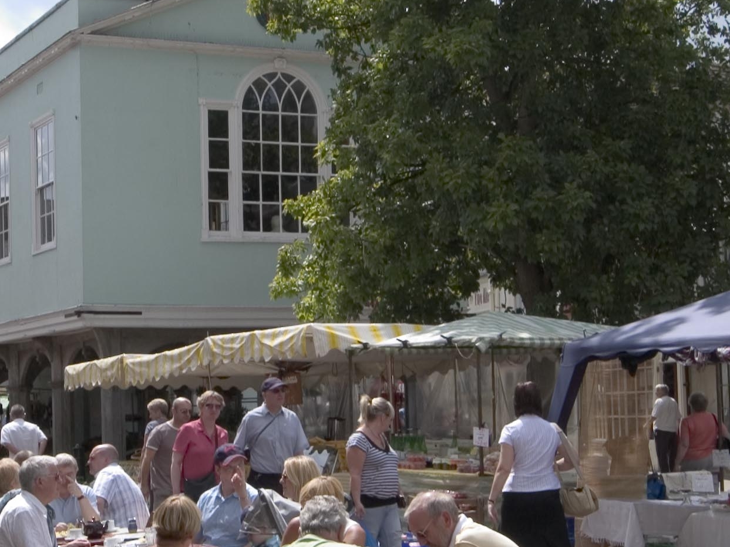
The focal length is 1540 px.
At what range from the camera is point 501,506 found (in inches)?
435

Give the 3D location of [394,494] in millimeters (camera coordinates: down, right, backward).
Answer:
(1605, 215, -11214)

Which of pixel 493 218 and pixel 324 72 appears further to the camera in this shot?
pixel 324 72

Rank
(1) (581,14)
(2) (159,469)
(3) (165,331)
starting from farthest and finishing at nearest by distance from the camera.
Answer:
(3) (165,331) → (1) (581,14) → (2) (159,469)

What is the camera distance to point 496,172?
1650 centimetres

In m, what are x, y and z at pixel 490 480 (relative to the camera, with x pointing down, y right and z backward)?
(1.95, 1.17, -14.62)

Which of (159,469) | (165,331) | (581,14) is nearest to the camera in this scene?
(159,469)

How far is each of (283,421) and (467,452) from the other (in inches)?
153

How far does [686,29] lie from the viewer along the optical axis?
732 inches

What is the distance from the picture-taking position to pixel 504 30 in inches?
685

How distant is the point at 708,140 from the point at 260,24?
8.03 meters

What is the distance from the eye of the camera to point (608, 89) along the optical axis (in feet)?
58.9

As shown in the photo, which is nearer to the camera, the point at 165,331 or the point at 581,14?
the point at 581,14

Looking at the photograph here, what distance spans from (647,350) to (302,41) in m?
13.4

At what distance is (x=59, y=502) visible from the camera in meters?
12.0

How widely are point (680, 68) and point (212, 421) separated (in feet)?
25.3

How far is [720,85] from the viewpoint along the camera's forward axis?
18120 mm

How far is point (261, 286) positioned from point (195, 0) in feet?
14.9

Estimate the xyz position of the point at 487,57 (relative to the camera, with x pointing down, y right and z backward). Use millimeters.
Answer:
(-2249, 1255, -16379)

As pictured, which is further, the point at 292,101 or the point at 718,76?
the point at 292,101

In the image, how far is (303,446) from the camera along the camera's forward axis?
41.1 ft

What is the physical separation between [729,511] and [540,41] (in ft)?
22.1

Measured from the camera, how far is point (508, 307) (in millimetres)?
26556
